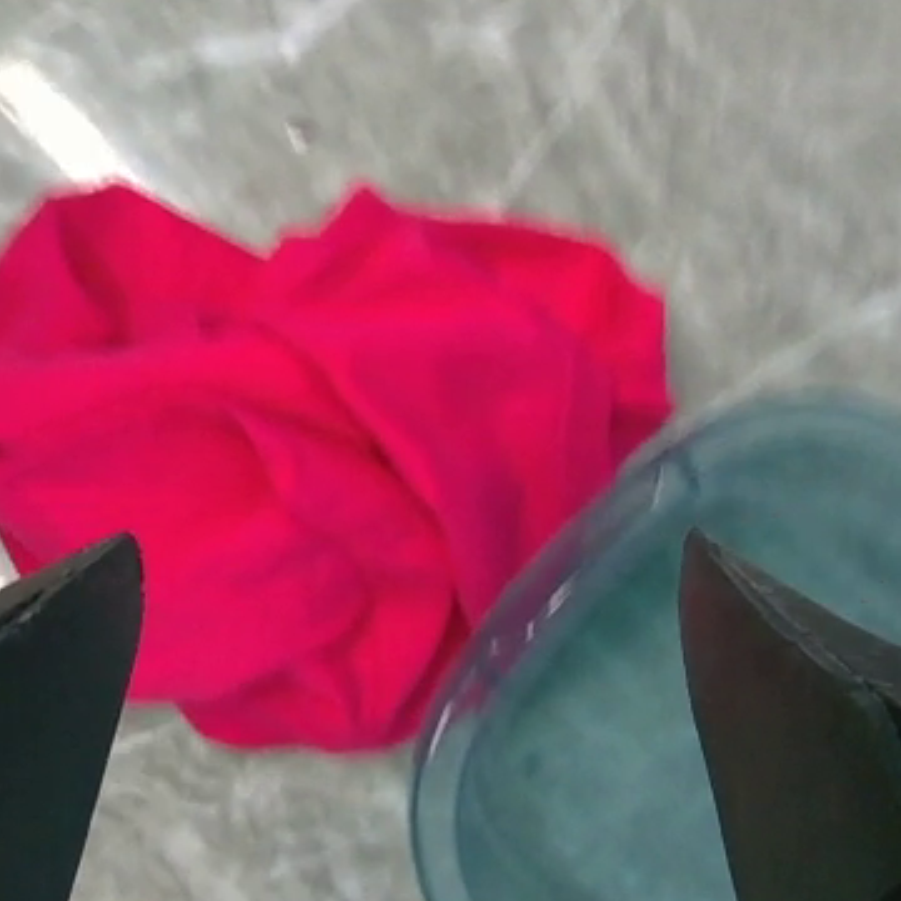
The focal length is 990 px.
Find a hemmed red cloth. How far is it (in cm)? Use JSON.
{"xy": [339, 429], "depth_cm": 32.3}
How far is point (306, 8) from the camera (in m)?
0.43
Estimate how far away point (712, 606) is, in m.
0.13
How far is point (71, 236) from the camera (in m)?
0.38
